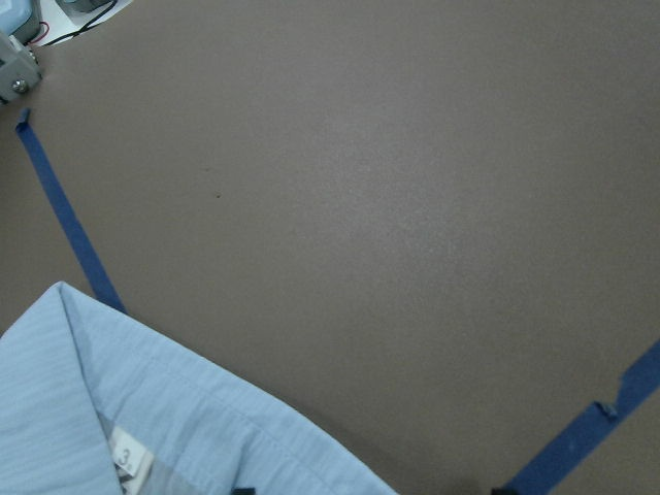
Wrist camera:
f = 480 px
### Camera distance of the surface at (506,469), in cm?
Its depth is about 15.5 centimeters.

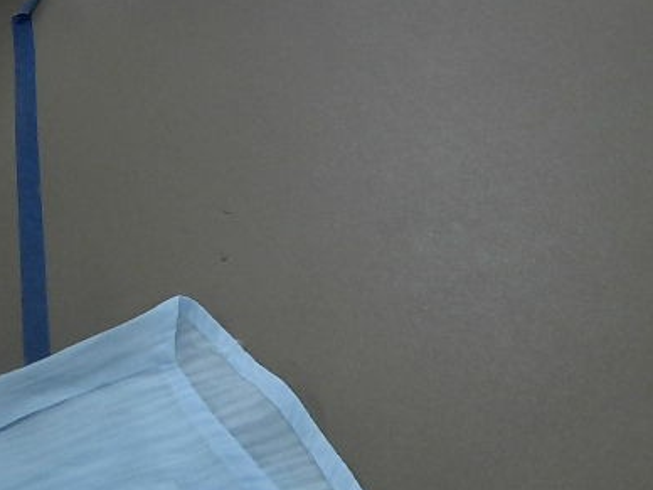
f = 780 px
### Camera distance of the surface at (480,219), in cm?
Its depth is about 29.5 centimeters.

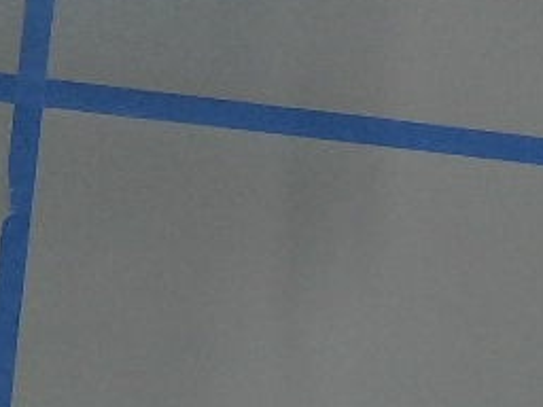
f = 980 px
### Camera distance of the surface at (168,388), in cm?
Its depth is about 33.8 centimeters.

